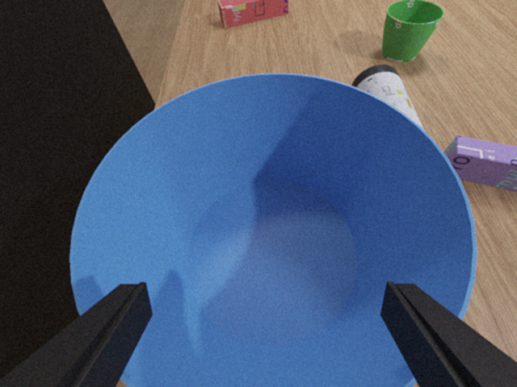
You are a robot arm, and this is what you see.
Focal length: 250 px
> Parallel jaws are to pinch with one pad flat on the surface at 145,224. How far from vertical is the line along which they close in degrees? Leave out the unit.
74
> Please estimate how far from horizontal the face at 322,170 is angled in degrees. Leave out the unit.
70
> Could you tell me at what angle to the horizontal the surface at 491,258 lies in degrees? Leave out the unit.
0
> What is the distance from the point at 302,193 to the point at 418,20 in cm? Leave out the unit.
33.6
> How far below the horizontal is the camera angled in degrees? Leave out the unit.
57
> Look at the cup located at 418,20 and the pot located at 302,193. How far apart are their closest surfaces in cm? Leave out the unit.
23.4
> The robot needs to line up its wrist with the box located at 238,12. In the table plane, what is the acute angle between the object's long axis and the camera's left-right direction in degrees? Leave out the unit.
17
